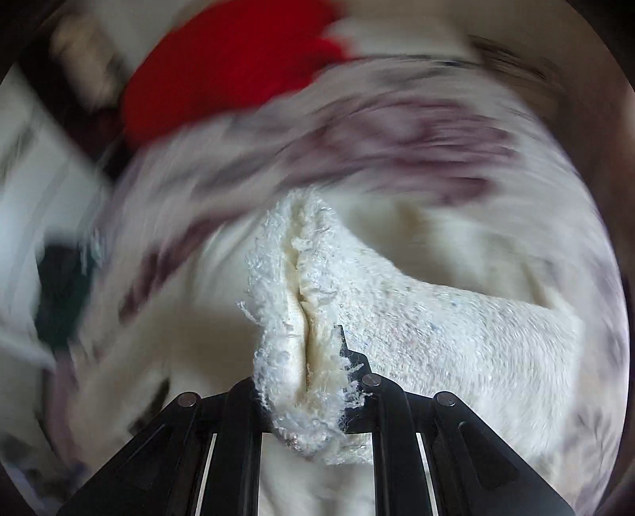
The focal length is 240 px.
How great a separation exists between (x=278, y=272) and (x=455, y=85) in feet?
1.77

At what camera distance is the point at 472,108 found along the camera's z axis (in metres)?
0.30

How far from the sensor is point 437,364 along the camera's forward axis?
5.22 inches

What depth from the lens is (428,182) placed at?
23.5 centimetres

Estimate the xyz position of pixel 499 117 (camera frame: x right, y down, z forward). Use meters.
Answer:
(0.315, -0.266, 0.281)

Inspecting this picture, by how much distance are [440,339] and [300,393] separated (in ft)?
0.34

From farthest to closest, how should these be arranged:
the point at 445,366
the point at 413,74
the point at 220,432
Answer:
the point at 413,74
the point at 445,366
the point at 220,432

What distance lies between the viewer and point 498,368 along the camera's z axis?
0.13 m

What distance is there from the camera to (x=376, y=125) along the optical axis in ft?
0.98

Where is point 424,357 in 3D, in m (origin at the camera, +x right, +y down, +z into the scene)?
(0.064, 0.055, 0.135)

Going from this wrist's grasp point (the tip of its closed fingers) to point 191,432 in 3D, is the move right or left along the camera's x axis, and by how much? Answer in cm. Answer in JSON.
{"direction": "left", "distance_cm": 4.0}

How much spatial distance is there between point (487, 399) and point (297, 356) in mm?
145

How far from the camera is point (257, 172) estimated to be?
0.959ft

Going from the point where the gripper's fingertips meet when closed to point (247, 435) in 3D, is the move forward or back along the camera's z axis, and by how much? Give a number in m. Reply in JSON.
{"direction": "back", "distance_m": 0.074}

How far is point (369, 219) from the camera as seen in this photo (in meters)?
0.21

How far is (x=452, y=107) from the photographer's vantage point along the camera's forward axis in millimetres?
303

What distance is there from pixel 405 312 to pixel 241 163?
289 mm

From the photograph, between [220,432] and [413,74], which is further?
[413,74]

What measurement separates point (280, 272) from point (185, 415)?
6.9 centimetres

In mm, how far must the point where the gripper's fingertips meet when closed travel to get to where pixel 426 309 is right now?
71

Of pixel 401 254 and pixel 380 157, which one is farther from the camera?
pixel 380 157

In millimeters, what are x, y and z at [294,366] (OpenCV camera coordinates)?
(-9, 35, 84)

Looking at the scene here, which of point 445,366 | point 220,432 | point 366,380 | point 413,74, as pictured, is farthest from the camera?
point 413,74

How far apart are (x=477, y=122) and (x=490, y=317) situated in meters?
0.33

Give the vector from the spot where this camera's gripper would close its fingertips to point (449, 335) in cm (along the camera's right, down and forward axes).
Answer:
(8.3, 0.7, 1.0)

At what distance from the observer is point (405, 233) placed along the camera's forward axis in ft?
0.65

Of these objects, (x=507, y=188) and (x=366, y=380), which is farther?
(x=507, y=188)
